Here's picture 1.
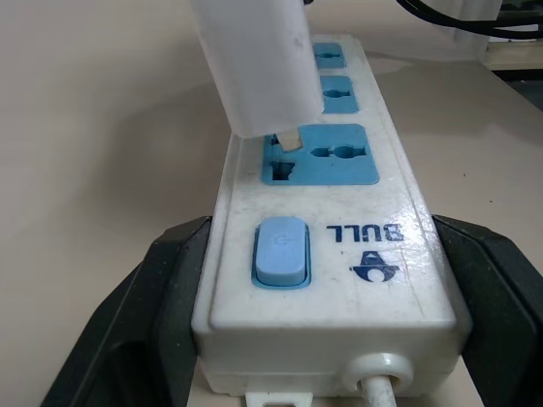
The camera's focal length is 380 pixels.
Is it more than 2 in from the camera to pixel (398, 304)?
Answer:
Yes.
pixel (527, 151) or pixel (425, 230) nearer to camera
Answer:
Pixel (425, 230).
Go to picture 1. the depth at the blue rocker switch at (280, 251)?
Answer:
3 in.
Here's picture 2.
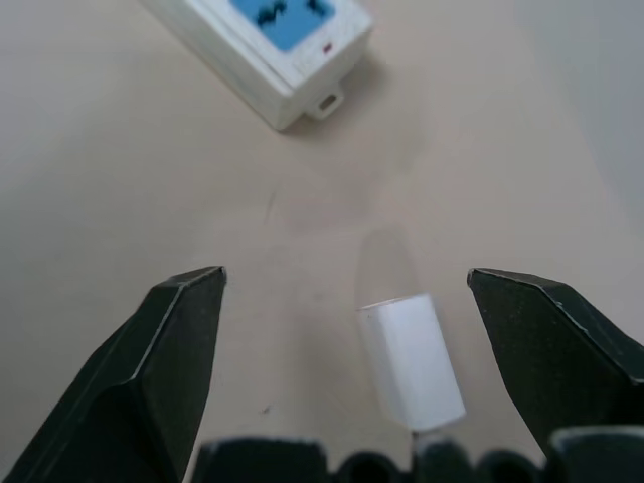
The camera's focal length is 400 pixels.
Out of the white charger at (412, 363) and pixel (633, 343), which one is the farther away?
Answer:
The white charger at (412, 363).
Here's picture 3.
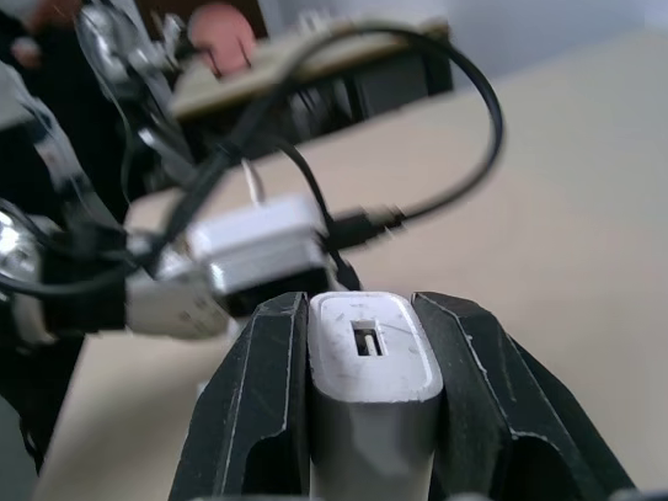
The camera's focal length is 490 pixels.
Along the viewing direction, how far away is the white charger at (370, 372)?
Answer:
3 in.
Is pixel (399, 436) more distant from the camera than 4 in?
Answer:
No.
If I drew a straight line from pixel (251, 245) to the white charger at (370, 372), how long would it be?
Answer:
4 in.
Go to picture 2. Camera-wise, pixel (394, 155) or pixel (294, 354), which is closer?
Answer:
Pixel (294, 354).
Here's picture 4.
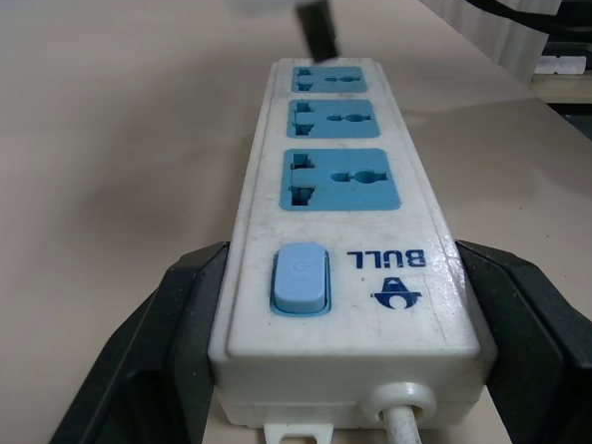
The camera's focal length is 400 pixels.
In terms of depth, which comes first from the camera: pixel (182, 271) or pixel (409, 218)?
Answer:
Pixel (182, 271).
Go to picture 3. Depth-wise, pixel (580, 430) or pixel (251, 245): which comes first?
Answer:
Pixel (580, 430).
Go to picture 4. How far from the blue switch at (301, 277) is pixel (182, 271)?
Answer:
1 in.
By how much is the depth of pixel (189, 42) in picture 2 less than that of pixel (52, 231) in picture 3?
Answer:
3 in.
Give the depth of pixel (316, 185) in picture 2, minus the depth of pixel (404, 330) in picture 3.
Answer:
4 in.
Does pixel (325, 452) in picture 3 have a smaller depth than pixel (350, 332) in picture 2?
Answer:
Yes.
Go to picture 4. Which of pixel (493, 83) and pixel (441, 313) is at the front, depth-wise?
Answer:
Pixel (441, 313).
